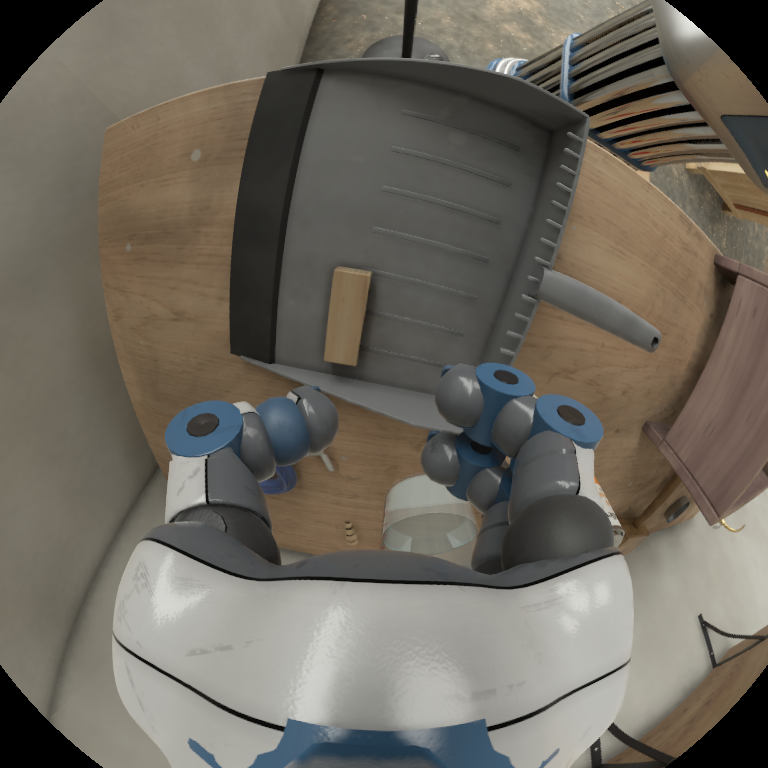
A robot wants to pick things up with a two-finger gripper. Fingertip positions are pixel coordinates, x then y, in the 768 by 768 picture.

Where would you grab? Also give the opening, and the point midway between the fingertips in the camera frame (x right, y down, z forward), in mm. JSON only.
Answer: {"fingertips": [[316, 309], [379, 319]], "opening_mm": 47, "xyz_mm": [-26, -51, 205]}

